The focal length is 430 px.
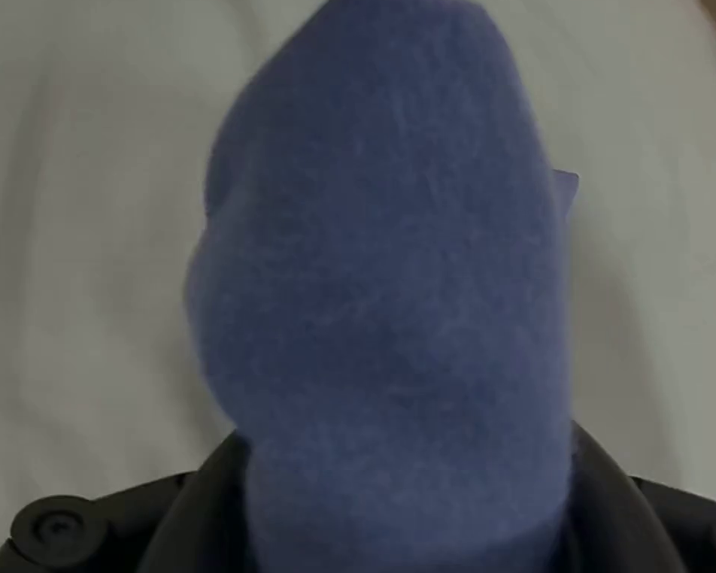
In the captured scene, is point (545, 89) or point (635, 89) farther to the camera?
point (635, 89)

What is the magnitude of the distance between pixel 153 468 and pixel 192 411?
0.104ft

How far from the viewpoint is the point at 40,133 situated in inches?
6.19

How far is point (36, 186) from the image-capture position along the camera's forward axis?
15.6 centimetres

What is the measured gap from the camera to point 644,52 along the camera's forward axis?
1.138ft

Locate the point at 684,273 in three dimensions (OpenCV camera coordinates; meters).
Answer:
(0.284, 0.004, 0.304)

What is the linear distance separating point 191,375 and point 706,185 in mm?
495

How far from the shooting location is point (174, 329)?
174mm

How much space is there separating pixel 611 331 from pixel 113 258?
11.55 inches

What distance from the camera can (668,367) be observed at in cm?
28.0

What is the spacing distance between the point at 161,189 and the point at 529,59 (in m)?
0.269

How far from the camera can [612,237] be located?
273mm

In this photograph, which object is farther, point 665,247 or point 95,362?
point 665,247

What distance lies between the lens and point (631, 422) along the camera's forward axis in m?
0.257

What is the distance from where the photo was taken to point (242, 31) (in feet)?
0.643

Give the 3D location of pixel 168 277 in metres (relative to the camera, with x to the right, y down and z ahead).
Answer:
(-0.081, -0.001, 0.175)

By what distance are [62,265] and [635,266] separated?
35.6 cm

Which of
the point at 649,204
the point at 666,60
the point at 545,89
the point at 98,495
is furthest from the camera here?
the point at 666,60

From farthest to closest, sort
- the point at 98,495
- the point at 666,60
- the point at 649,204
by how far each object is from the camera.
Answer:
the point at 666,60 > the point at 649,204 > the point at 98,495

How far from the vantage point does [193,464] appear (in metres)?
0.169

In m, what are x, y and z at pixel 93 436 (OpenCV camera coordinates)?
(-0.111, 0.069, 0.157)

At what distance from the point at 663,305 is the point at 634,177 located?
110 millimetres

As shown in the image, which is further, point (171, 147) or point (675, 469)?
point (675, 469)
